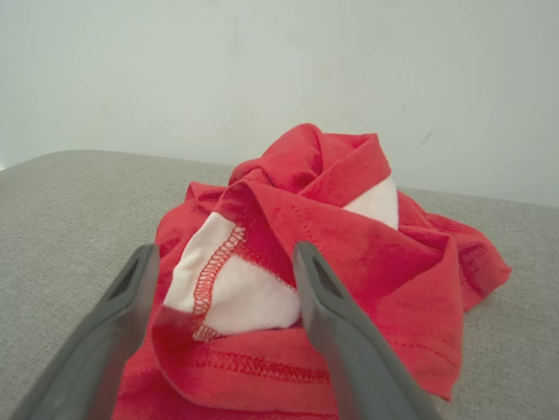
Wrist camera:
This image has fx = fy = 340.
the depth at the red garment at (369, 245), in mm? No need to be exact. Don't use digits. one hundred forty-two millimetres
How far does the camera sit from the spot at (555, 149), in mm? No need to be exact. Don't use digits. four hundred eighteen millimetres
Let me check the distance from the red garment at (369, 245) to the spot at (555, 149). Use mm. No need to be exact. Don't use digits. three hundred ninety-nine millimetres
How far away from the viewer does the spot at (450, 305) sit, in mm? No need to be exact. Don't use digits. one hundred thirty-two millimetres
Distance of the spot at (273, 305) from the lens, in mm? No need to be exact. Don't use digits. one hundred thirty millimetres
